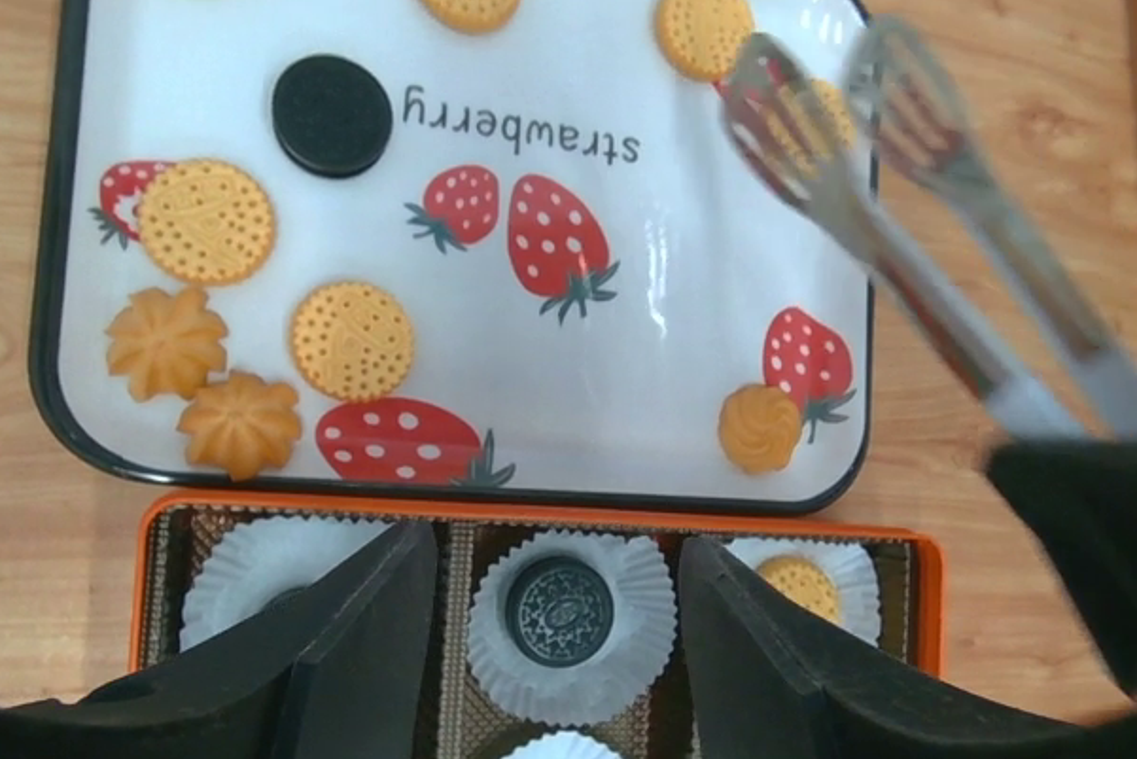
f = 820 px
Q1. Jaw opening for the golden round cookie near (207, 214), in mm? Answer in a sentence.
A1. The span of the golden round cookie near (207, 214) from edge to edge is 49 millimeters.

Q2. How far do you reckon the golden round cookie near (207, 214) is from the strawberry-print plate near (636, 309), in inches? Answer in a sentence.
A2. Between the golden round cookie near (207, 214) and the strawberry-print plate near (636, 309), the distance is 7 inches.

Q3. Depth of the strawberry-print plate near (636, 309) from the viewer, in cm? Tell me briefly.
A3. The strawberry-print plate near (636, 309) sits 37 centimeters from the camera.

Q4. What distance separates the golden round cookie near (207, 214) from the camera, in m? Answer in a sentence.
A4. The golden round cookie near (207, 214) appears at a camera distance of 0.31 meters.

